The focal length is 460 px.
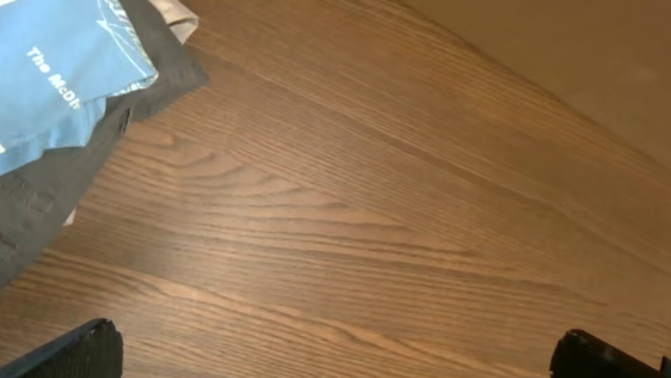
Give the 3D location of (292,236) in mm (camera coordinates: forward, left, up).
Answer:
(457, 43, -47)

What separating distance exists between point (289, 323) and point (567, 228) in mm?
425

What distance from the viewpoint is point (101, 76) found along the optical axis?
0.305 m

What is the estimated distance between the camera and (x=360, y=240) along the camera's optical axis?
491 mm

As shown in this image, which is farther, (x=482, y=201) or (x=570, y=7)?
(x=482, y=201)

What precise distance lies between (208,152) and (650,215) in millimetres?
703

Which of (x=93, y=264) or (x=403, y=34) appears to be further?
(x=403, y=34)

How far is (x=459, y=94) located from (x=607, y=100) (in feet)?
0.721

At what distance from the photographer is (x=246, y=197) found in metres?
0.440

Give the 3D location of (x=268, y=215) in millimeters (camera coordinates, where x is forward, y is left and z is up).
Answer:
(448, 65, -26)

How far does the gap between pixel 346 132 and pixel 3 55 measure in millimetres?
304

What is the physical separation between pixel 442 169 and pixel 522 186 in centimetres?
13.6

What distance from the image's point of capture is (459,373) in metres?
0.535

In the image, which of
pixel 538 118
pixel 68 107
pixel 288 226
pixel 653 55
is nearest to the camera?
pixel 68 107

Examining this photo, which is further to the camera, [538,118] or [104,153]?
[538,118]

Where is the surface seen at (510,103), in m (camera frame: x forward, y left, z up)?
(0.607, -0.235, 0.115)

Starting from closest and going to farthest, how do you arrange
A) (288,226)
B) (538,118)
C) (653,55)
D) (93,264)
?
(93,264) → (288,226) → (653,55) → (538,118)

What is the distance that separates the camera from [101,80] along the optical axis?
0.305 metres

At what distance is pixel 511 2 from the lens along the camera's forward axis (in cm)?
48.2

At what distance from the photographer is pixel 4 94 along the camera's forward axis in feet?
0.927

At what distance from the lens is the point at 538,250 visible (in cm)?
60.9

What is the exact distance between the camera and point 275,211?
45.2cm

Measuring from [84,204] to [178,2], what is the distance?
18.8 centimetres
